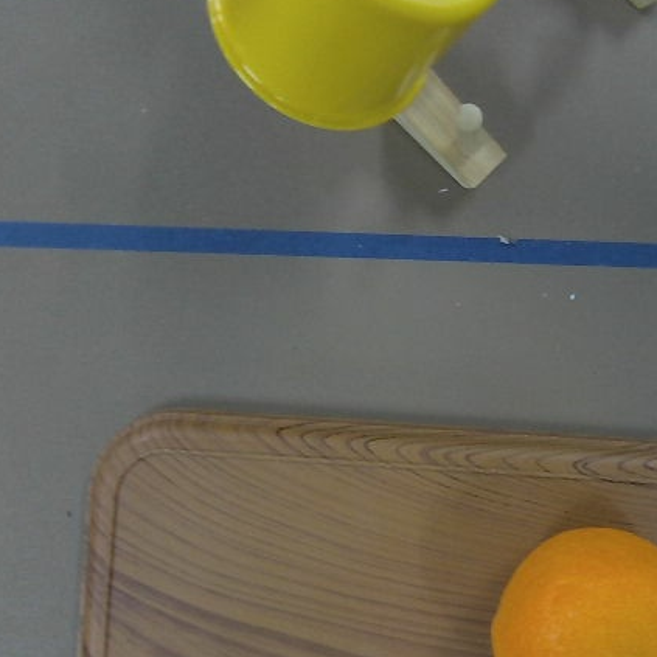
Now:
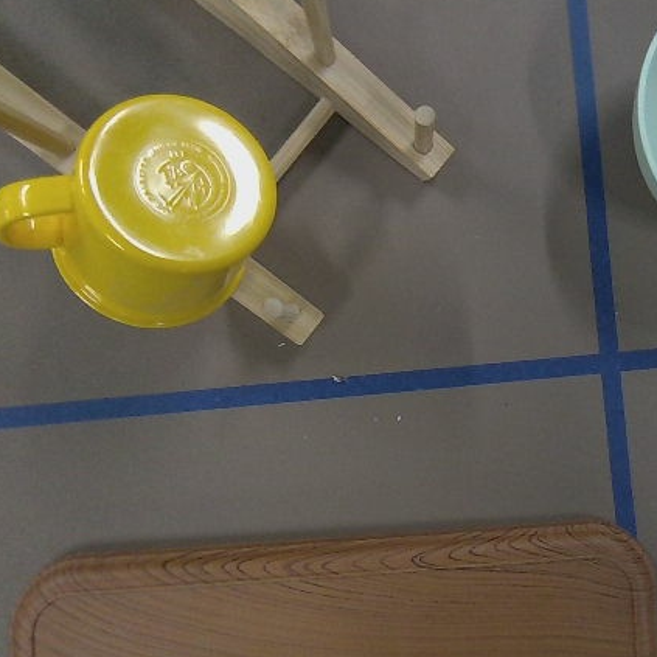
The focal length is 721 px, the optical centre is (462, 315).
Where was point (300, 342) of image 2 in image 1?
[473, 185]
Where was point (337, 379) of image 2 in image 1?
[505, 241]
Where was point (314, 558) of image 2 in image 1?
[458, 447]
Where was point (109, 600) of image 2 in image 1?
[212, 464]
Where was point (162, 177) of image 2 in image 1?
out of view
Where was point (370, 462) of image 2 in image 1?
[532, 344]
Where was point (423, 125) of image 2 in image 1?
out of view
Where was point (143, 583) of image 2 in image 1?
[254, 449]
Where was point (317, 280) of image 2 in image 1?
[494, 116]
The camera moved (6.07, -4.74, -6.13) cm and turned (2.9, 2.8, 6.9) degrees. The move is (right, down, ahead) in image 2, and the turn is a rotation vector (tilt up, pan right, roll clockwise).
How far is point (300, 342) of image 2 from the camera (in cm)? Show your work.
Same point in image 1: (473, 185)
Lens distortion: small
With the camera's turn undone = (473, 185) rotated by (-2.9, -2.8, -6.9) degrees = (424, 224)
Shift in x = 424 - 300 = 124 px
Pixels from centre = 424 - 462 = -38 px
Depth = (focal length * move right - pixels from centre * move ahead) / shift = (721 * 6.07 - (-38) * (-6.13)) / 124 = (4376.47 - 232.94) / 124 = 4143.53 / 124 = 33.4 cm
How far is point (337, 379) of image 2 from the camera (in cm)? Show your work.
Same point in image 1: (505, 241)
Lens distortion: small
With the camera's turn undone = (505, 241) rotated by (-2.9, -2.8, -6.9) degrees = (463, 275)
Shift in x = 463 - 337 = 126 px
Pixels from centre = 463 - 462 = 1 px
Depth = (focal length * move right - pixels from centre * move ahead) / shift = (721 * 6.07 - 1 * (-6.13)) / 126 = (4376.47 - (-6.13)) / 126 = 4382.6 / 126 = 34.8 cm
